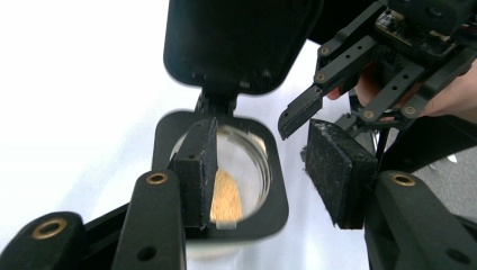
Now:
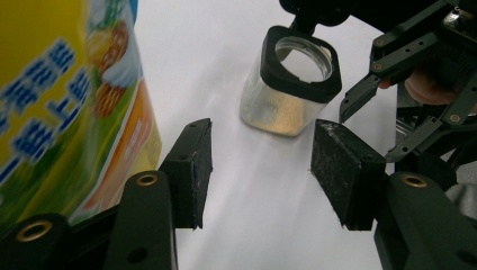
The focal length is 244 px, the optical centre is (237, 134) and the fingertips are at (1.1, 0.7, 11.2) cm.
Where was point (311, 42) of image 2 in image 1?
[233, 128]
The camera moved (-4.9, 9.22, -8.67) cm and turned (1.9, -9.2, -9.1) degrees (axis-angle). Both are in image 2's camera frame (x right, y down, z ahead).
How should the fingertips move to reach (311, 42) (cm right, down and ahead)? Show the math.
Same point in image 1: (233, 128)
Lens distortion: small
With the camera's turn undone = (233, 128) rotated by (-1.9, 9.2, 9.1) degrees = (273, 139)
Parallax in y = 139 - 42 = 97 px
Pixels from centre = 139 - 134 = 5 px
Depth = (focal length * move down - pixels from centre * move ahead) / parallax = (244 * 9.22 - 5 * (-8.67)) / 97 = (2249.68 - (-43.35)) / 97 = 2293.03 / 97 = 23.6 cm
Right of the camera = (x - centre x) * depth / focal length = (311 - 237) * 23.6 / 244 = 7.2 cm
Down from the camera = (y - centre y) * depth / focal length = (42 - 134) * 23.6 / 244 = -8.9 cm
From the fingertips = (right, down, depth) - fingertips = (7.2, -8.9, 23.6) - (1.1, 0.7, 11.2) = (6.1, -9.6, 12.4) cm
If I closed now, would that point be between the fingertips? no
